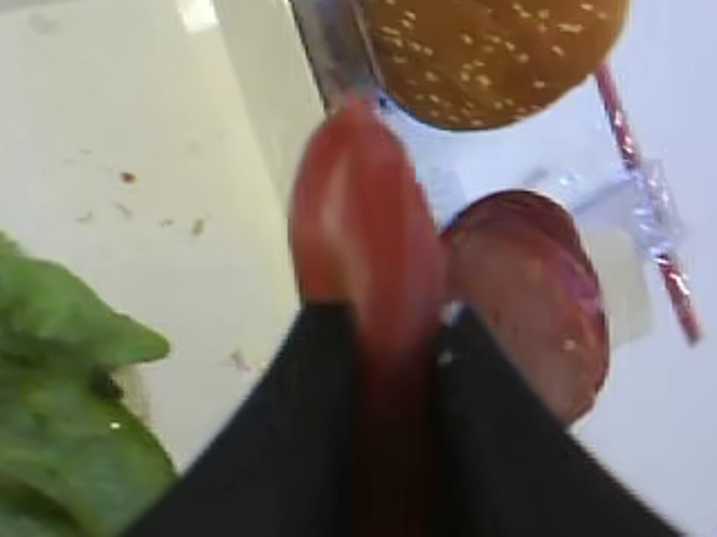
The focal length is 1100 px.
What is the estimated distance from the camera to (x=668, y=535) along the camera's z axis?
7.5 centimetres

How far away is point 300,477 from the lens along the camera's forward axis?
0.276ft

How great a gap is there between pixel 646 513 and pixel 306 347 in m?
0.038

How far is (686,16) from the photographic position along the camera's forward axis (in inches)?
20.84

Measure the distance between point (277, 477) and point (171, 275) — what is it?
0.229 metres

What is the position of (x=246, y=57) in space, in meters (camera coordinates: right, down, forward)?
(-0.034, -0.064, 0.328)

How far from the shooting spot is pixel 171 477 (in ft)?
0.887

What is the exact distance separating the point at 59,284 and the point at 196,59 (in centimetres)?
9.4

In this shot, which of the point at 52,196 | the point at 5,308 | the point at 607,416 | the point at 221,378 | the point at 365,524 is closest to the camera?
the point at 365,524

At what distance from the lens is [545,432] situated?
0.090 meters

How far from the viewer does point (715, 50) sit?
545 mm

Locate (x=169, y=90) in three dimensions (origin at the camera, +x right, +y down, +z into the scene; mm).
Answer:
(-55, -51, 315)

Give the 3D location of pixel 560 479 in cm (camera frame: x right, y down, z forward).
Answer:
(1.5, 1.5, 8.3)

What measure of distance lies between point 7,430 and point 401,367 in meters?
0.153

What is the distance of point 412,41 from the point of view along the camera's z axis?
0.311 metres

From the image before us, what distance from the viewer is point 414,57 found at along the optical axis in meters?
0.313

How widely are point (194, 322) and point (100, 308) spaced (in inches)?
1.88

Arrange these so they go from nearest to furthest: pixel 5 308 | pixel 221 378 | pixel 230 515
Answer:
pixel 230 515 → pixel 5 308 → pixel 221 378

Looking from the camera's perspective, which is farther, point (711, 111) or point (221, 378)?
point (711, 111)

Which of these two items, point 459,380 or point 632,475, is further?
point 632,475

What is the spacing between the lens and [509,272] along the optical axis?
32.1cm

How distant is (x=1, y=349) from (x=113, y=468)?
0.037 m
